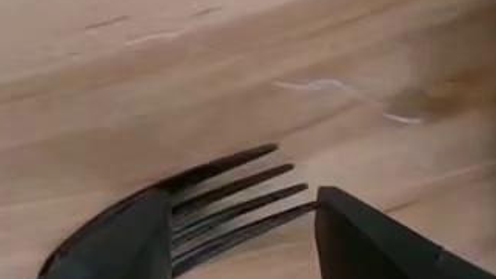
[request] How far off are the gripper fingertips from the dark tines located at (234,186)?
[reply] ~0.9 centimeters
